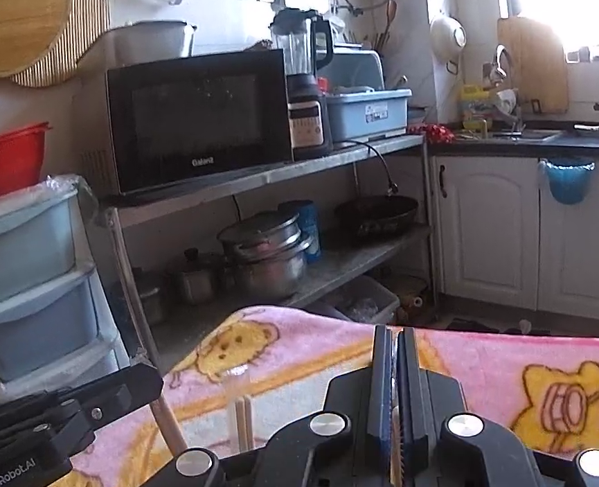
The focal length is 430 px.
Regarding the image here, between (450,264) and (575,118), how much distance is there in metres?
0.893

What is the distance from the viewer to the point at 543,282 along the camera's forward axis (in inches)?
53.76

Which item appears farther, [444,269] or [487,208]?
[444,269]

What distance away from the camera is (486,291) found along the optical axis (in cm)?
156.1

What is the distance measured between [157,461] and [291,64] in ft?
3.463

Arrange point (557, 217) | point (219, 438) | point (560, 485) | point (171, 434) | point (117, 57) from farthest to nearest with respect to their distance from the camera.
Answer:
point (557, 217) > point (117, 57) > point (219, 438) > point (171, 434) > point (560, 485)

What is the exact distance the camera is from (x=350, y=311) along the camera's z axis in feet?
4.378

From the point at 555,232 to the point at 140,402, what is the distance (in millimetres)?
1449

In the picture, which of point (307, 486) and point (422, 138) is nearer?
point (307, 486)

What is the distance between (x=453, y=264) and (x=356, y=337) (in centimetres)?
111.9

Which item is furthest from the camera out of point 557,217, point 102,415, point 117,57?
point 557,217

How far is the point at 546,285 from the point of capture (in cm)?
136.3

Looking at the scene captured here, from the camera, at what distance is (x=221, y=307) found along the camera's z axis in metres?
1.150

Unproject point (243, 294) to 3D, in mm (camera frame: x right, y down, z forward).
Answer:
(-158, 138, 1169)

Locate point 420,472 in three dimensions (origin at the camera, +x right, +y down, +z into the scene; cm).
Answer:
(2.0, 4.2, 6.8)

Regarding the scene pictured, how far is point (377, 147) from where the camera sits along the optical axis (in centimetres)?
130.4

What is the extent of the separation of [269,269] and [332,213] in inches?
26.79

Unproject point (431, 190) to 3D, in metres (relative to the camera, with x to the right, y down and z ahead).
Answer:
(0.503, -0.206, 1.566)

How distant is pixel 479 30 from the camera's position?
170.8 centimetres

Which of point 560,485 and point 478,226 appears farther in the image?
point 478,226

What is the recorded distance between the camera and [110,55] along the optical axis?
30.61 inches

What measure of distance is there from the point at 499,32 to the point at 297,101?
1.194 metres

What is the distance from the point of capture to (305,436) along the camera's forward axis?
0.251 ft
